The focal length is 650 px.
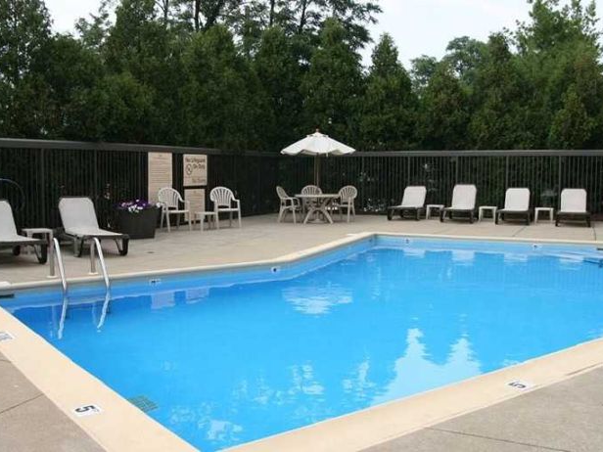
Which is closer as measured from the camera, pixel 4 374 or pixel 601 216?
pixel 4 374

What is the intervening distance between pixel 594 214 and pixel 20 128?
1273cm

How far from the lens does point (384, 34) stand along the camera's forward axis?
61.5 feet

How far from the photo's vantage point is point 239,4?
24.5 metres

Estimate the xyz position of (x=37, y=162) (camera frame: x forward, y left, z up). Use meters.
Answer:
(10.45, 4.26, 1.02)

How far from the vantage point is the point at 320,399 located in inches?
172

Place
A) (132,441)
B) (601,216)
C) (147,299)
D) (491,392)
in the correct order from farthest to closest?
(601,216) > (147,299) > (491,392) > (132,441)

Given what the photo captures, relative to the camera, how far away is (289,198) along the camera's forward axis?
15.1 metres

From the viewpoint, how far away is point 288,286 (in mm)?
8428

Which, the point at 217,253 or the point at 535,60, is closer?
the point at 217,253

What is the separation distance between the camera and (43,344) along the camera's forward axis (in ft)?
14.9

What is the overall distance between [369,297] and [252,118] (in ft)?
32.2

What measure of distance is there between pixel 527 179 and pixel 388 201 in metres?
3.54

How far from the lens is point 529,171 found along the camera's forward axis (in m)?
16.1

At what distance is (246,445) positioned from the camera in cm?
292

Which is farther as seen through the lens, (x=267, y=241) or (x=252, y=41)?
(x=252, y=41)

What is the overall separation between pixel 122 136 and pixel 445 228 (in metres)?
6.99

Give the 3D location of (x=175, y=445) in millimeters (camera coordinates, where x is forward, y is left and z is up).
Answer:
(2902, 562, -981)

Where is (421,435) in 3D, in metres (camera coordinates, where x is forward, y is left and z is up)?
(3.00, -0.55, -0.96)

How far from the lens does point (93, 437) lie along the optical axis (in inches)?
116

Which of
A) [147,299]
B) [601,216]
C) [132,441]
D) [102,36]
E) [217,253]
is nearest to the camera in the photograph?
[132,441]

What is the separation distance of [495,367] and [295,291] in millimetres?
3426

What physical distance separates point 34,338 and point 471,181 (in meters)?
13.6
